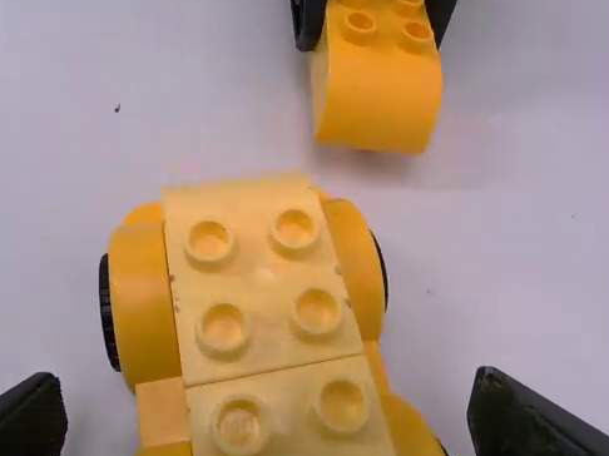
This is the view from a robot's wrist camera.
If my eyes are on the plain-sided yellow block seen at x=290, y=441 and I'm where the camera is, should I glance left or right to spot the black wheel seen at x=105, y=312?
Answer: left
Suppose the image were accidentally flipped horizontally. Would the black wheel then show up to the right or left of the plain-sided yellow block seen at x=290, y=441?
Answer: right
